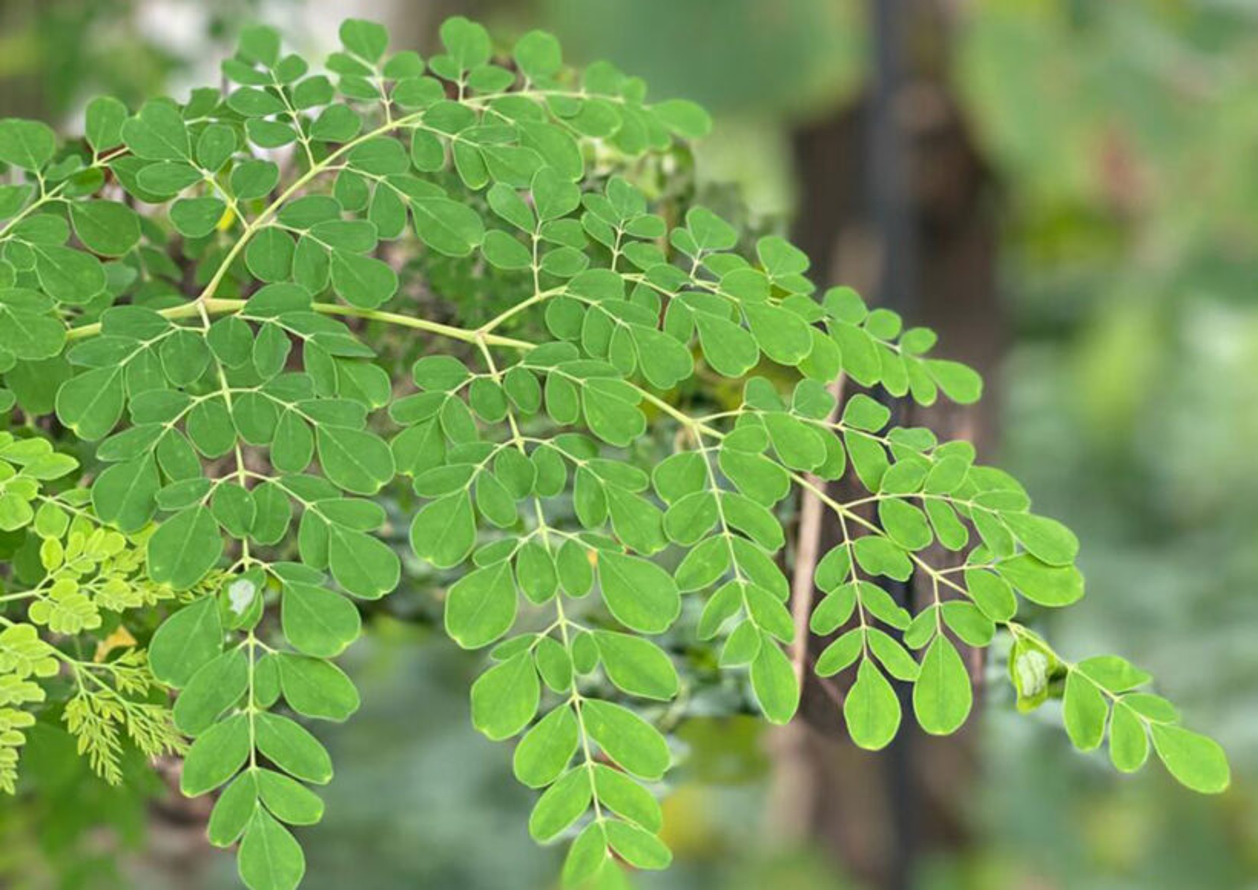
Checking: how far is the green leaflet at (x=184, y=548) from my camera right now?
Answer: The camera is 0.533 metres from the green leaflet at (x=184, y=548).
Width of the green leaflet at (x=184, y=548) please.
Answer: About 0.015 metres, judging by the image.
